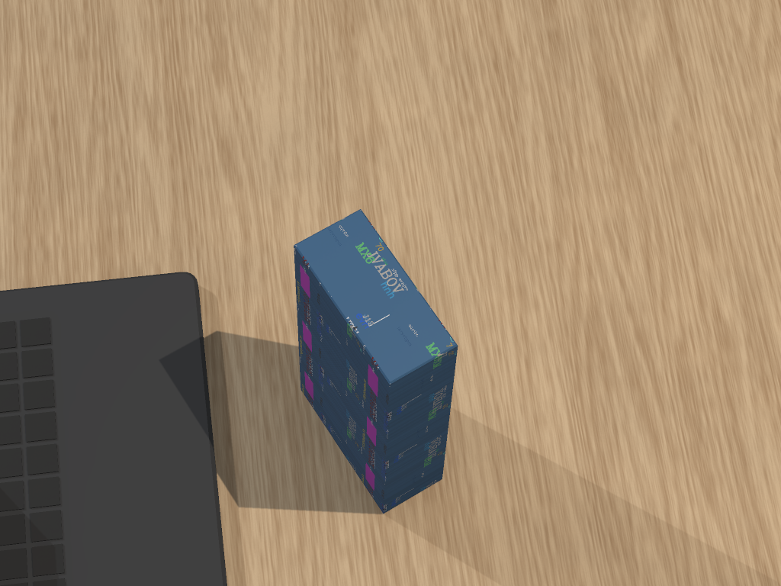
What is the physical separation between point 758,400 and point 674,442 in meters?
0.055

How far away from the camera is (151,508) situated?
3.497 ft

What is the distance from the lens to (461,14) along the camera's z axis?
1.226 meters

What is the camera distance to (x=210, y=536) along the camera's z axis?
1.059 metres

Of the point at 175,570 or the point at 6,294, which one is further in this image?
the point at 6,294

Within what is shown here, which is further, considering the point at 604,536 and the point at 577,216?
the point at 577,216

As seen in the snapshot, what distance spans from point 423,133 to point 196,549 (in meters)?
0.291

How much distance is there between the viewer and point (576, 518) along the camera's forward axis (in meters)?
1.081

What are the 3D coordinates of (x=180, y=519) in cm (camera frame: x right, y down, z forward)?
(-11.1, 12.0, 106.3)

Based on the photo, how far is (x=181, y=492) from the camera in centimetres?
107.0

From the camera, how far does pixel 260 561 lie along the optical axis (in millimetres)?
1066

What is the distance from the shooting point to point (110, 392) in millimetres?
1095

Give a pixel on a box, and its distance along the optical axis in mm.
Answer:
[373, 359], 932 mm

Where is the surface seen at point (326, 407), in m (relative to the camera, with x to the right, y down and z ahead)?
(-0.034, 0.061, 1.073)

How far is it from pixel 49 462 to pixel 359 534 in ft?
0.559

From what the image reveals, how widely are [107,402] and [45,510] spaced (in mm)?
69

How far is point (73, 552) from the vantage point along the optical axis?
1.054 meters
